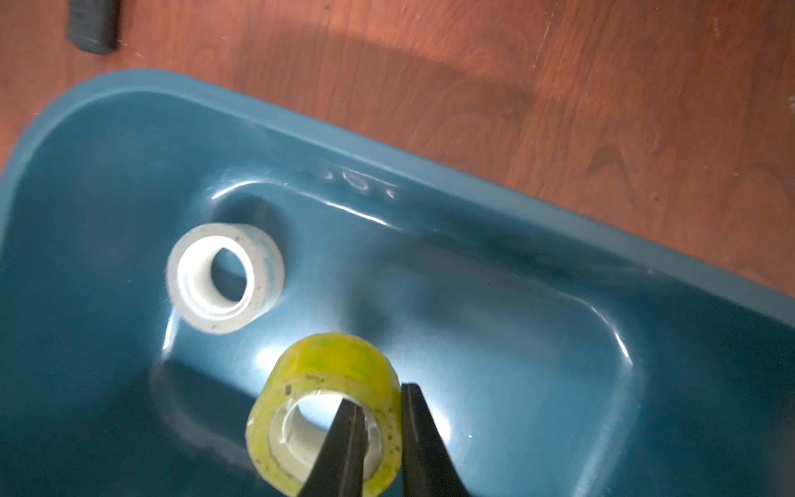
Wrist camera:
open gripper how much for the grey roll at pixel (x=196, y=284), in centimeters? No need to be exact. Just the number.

5

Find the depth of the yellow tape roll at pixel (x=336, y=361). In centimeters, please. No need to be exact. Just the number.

8

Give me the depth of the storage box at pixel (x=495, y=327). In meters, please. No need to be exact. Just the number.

0.13

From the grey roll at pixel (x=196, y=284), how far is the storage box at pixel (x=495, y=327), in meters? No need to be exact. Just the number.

0.14

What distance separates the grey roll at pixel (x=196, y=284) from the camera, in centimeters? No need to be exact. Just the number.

13

